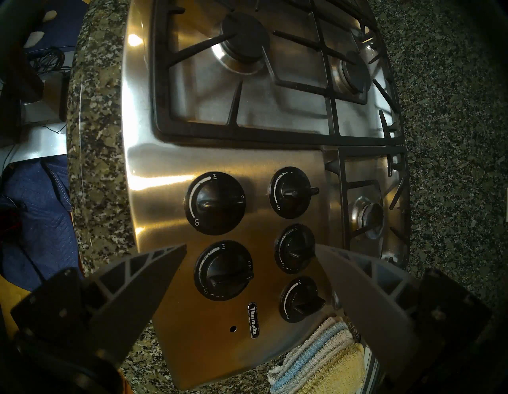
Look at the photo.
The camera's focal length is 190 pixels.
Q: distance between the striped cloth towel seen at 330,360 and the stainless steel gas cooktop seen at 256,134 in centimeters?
Looks like 30.1 cm.
